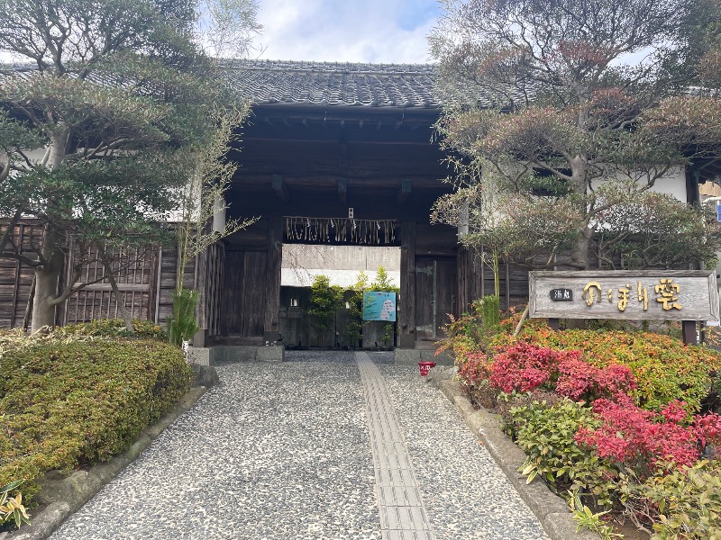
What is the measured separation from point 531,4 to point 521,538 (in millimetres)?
5482

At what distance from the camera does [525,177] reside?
19.6ft

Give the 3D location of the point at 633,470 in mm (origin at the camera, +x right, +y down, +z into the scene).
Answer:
(1669, 1228, 2727)

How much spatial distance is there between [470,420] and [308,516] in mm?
2155

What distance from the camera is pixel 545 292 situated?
5.08 m

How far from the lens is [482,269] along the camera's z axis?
7.54m

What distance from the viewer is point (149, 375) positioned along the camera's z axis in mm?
3883

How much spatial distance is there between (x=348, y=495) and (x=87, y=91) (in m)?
4.13

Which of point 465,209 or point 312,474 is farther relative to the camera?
point 465,209

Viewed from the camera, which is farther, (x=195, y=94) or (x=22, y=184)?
(x=195, y=94)

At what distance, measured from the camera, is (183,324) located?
19.0ft

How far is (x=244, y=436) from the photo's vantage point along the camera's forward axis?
399cm

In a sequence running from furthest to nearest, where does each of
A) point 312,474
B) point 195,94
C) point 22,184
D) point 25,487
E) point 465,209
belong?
point 465,209 → point 195,94 → point 22,184 → point 312,474 → point 25,487

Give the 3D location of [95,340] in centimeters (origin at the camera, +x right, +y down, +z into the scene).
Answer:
(-291, 78, 488)

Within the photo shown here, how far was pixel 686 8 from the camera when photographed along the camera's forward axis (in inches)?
195

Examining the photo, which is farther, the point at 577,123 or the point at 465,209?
the point at 465,209

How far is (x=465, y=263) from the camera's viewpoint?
8.40 metres

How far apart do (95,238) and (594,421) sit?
4.76 m

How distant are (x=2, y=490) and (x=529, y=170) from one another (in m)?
6.77

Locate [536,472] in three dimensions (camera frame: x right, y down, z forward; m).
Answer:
(1.20, 1.39, 3.04)

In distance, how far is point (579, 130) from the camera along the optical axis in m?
5.27

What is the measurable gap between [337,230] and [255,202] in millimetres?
1770

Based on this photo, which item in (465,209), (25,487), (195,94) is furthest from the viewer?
(465,209)
